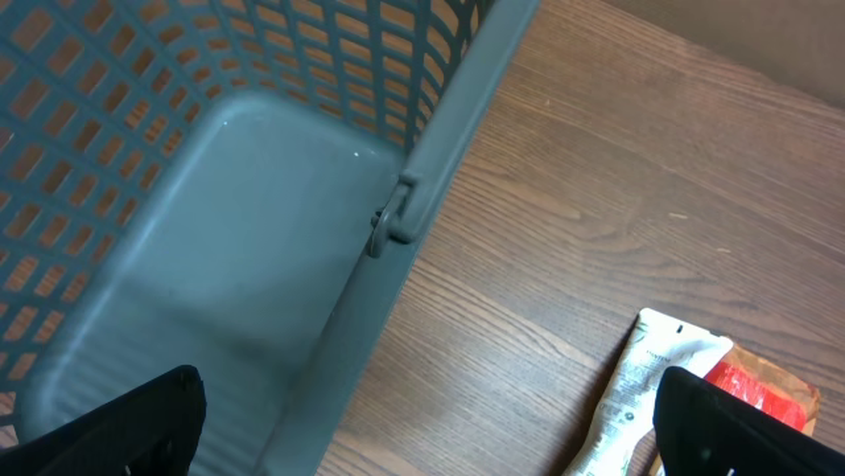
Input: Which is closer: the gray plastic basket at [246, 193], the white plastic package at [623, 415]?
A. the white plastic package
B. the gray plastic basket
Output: A. the white plastic package
